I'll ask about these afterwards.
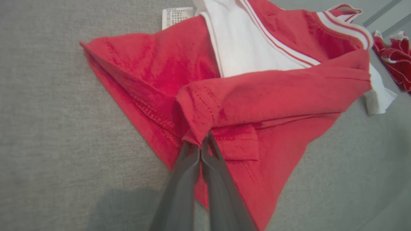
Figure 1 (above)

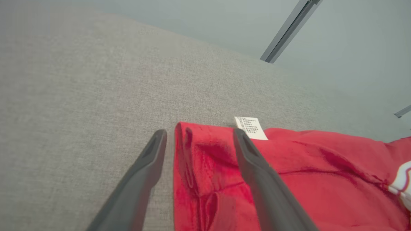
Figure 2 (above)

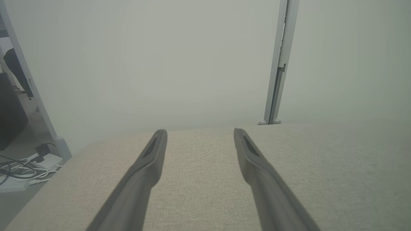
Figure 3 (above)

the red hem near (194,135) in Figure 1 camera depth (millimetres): 90
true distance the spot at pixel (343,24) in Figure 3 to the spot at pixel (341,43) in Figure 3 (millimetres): 74
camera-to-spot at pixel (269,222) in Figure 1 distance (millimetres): 123
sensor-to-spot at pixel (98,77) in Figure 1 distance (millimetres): 105
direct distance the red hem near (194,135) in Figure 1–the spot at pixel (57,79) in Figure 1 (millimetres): 88
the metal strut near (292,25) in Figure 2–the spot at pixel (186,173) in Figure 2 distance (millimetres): 660
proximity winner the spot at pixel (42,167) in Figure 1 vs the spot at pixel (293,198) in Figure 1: spot at pixel (42,167) in Figure 1
